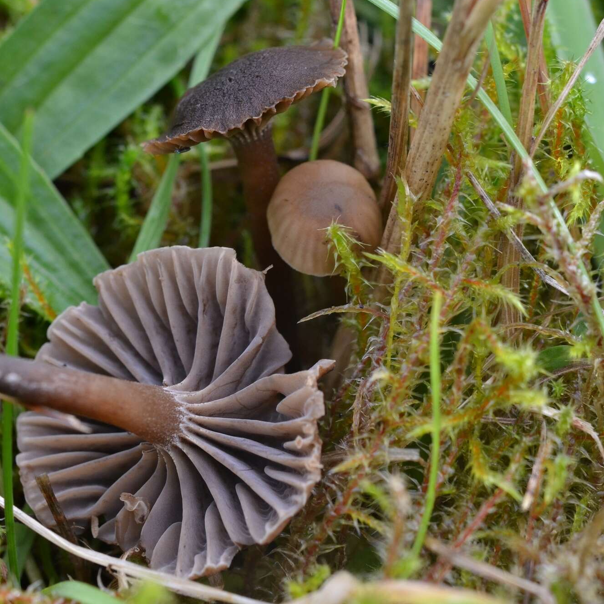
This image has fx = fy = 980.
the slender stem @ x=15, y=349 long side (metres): 0.038
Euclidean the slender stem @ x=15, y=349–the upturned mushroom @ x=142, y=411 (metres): 0.016
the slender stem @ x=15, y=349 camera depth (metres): 0.076
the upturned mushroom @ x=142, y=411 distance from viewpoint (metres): 0.087
